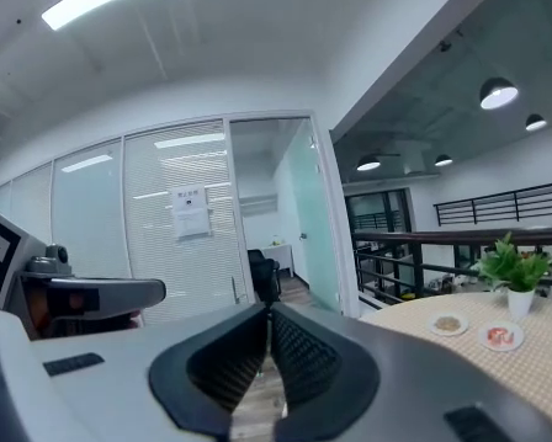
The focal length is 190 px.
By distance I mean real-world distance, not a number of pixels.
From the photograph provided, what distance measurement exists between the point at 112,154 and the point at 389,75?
260.8cm

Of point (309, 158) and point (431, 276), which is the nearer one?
point (309, 158)

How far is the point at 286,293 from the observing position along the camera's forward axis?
127.81 inches

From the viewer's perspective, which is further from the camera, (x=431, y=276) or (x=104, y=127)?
(x=431, y=276)

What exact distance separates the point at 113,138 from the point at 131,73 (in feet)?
3.081

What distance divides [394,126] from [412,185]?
2.561 meters

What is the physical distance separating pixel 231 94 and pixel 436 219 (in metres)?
7.708

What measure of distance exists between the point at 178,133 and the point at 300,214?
187.1 cm

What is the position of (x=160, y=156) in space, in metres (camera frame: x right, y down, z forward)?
(-1.120, -0.620, 1.569)

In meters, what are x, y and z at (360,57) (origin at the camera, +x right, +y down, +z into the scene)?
(0.708, -1.340, 1.146)

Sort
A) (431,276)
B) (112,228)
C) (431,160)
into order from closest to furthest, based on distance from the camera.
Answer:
(112,228) → (431,160) → (431,276)

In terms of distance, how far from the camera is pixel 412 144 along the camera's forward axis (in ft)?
12.186

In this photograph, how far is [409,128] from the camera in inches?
164.14

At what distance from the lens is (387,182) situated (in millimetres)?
5456

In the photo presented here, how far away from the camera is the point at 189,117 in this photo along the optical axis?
1.627m

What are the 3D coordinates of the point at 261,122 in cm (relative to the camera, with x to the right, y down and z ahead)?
(-15.6, -112.0, 194.9)

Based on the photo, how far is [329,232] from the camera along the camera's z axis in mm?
1877

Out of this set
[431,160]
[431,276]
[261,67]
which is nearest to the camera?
[261,67]

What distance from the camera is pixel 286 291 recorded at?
3349mm

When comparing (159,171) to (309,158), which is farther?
(309,158)

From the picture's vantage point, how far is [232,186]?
5.482 ft

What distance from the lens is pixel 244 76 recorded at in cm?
173.7

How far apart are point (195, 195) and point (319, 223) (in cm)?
134.3
